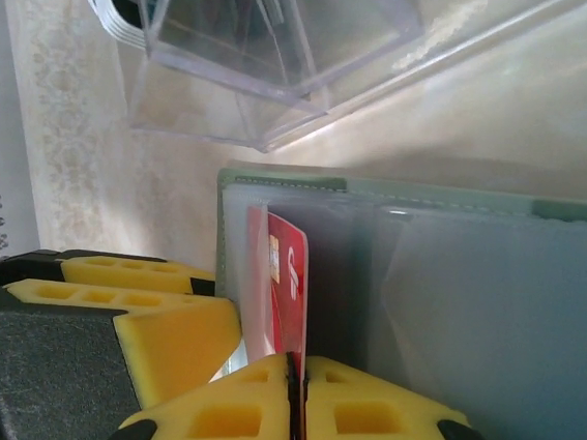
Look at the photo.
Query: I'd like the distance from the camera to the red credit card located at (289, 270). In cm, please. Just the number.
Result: 9.3
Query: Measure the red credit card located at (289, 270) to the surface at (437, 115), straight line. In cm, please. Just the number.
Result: 4.5
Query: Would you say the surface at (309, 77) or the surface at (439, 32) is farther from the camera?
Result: surface at (309, 77)
